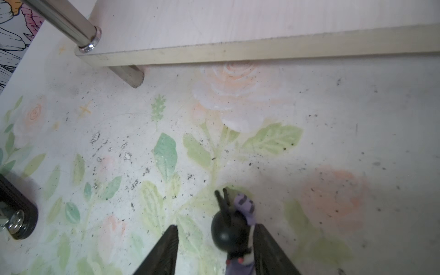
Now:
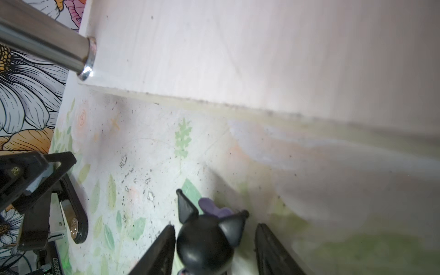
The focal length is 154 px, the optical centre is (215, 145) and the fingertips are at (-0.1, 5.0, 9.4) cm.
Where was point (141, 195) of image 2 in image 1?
[117, 159]
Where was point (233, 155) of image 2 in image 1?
[196, 109]
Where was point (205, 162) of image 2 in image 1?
[177, 118]
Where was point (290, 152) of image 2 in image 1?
[228, 100]
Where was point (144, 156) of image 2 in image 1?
[121, 127]
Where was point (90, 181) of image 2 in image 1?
[44, 169]
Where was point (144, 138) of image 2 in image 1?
[121, 114]
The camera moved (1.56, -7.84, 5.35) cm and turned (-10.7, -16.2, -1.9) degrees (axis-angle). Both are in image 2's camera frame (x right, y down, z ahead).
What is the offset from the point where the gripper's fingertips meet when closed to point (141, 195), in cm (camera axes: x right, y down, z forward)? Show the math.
Same point in image 1: (117, 159)
Lens distortion: small
Without the rotation = (117, 159) rotated by (10.7, 16.2, 1.9) degrees = (170, 128)
Shift in y = 128 - 195 = -67 px
Pixels from centre = 128 - 145 = -17 px
Depth = (focal length · move down - pixels from centre · move ahead) / shift = (154 · (-7.84) - (-17) · 5.35) / (-67) = (-1207.36 - (-90.95)) / (-67) = -1116.41 / (-67) = 16.7 cm
Right of the camera ≈ -8.0 cm
Down from the camera ≈ 5.1 cm
From the fingertips = (right, down, depth) - fingertips = (-8.0, 5.1, 16.7) - (-0.1, 5.0, 9.4) = (-7.9, 0.1, 7.3) cm
Would closing now pinch that exact spot? no
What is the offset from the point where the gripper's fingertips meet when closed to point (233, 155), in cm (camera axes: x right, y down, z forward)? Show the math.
Same point in image 1: (196, 109)
Lens distortion: small
Without the rotation = (196, 109) rotated by (10.7, 16.2, 1.9) degrees = (242, 76)
Shift in y = 76 - 155 = -79 px
Pixels from centre = 76 - 145 = -69 px
Depth = (focal length · move down - pixels from centre · move ahead) / shift = (154 · (-7.84) - (-69) · 5.35) / (-79) = (-1207.36 - (-369.15)) / (-79) = -838.21 / (-79) = 10.6 cm
Right of the camera = (x - centre x) · depth / focal length = (233 - 215) · 10.6 / 154 = 1.2 cm
Down from the camera = (y - centre y) · depth / focal length = (155 - 145) · 10.6 / 154 = 0.7 cm
From the fingertips = (right, down, depth) - fingertips = (1.2, 0.7, 10.6) - (-0.1, 5.0, 9.4) = (1.3, -4.3, 1.2) cm
Would closing now pinch that exact spot? no
